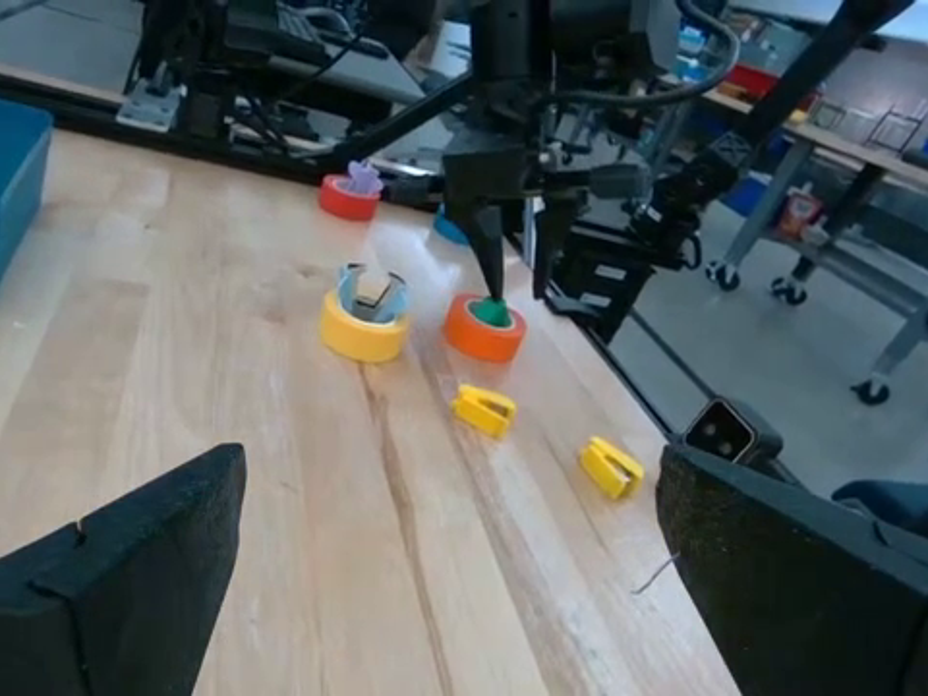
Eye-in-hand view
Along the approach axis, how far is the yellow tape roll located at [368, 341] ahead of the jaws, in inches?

11.8 inches more.

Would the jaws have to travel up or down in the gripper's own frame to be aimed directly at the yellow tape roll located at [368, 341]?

Shift down.

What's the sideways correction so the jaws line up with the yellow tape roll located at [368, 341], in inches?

My estimate is 1.0 inches left.

